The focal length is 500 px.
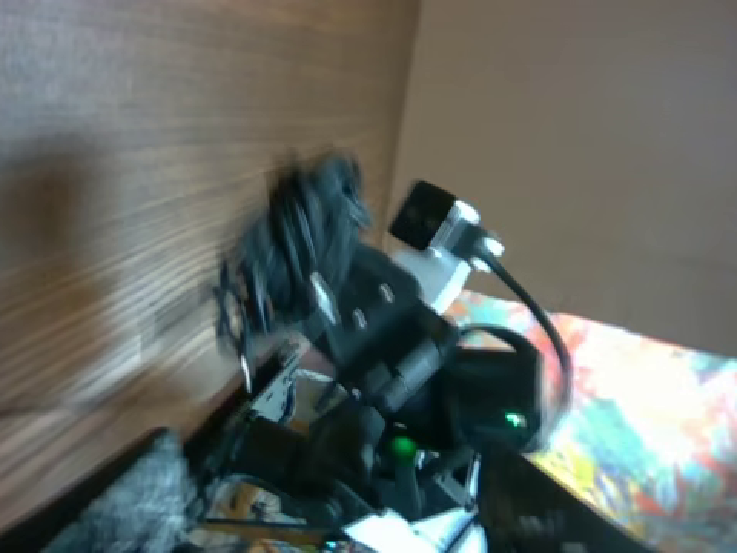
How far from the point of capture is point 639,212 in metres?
0.79

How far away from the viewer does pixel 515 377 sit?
0.32 m

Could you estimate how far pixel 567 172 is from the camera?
2.632 feet

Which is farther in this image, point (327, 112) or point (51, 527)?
point (327, 112)

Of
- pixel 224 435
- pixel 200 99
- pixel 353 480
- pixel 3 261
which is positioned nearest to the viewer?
pixel 3 261

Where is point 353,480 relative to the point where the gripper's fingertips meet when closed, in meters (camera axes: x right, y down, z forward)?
(-0.005, 0.132, 0.311)

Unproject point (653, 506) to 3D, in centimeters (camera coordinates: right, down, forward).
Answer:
(148.8, 120.4, 268.7)

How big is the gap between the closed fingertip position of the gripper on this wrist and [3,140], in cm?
21.3

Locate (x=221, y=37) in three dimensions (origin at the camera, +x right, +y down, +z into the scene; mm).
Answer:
(-100, -163, 334)

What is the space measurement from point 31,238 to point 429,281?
0.700 feet

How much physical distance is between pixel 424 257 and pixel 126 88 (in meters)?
0.20

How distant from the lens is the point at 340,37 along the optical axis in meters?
0.52

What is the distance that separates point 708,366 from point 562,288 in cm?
191.6

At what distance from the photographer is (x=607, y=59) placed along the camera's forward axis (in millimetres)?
728

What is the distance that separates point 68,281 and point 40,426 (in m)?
0.09

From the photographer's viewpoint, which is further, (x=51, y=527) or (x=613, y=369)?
(x=613, y=369)

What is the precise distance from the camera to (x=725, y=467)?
2.48m

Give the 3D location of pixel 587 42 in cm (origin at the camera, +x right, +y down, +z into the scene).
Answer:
(31.0, -33.3, 72.7)

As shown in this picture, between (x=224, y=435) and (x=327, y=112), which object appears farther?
(x=327, y=112)

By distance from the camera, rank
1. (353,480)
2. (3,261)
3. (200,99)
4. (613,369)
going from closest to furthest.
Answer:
(3,261), (200,99), (353,480), (613,369)

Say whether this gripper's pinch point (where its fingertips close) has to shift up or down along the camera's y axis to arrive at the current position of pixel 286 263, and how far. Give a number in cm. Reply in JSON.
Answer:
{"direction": "up", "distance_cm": 4.0}

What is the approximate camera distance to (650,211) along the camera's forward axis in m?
0.79

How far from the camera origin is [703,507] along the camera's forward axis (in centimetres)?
259.5

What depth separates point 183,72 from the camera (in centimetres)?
30.6

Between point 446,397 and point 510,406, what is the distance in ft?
0.14

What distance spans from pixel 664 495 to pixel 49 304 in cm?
313.0

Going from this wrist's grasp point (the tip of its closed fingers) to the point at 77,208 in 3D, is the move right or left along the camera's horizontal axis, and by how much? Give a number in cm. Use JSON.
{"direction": "left", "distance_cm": 14.8}
